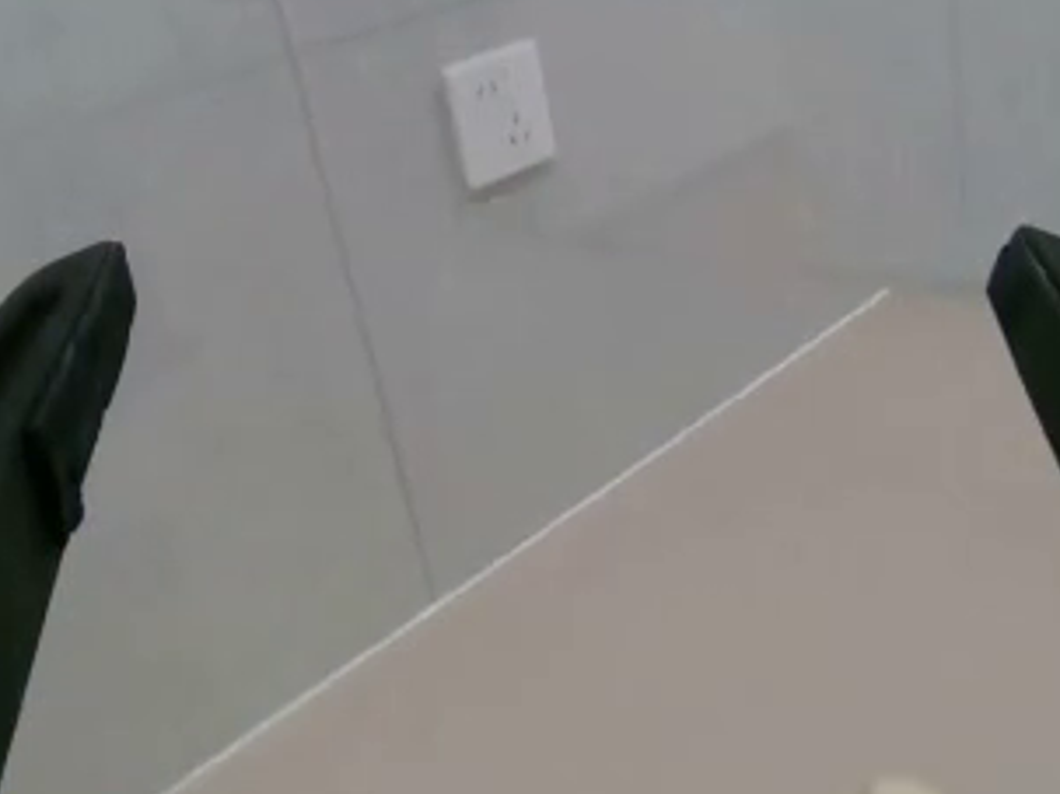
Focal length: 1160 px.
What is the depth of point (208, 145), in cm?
64.8
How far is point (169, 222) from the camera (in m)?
0.637
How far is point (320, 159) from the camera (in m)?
0.699
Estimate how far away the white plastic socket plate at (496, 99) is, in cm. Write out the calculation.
Actual size ≈ 8.3 cm
Endpoints: (488, 55), (512, 175)
Size in pixels = √((512 − 488)² + (175 − 55)²) = 122 px
Distance from the camera = focal length × actual size / size in pixels = 1160 × 8.3 / 122 = 78.9 cm
